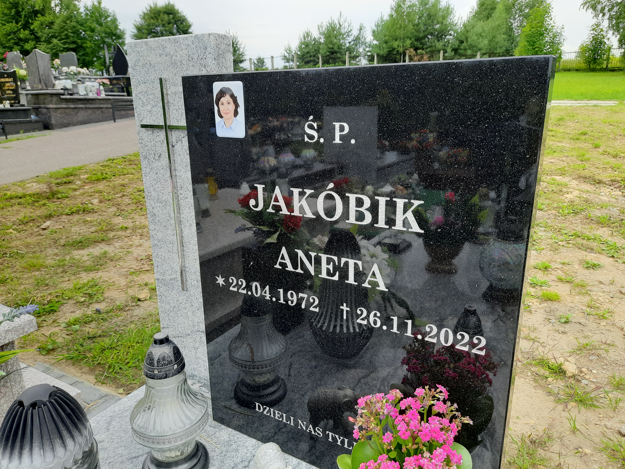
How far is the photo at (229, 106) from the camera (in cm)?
86.8
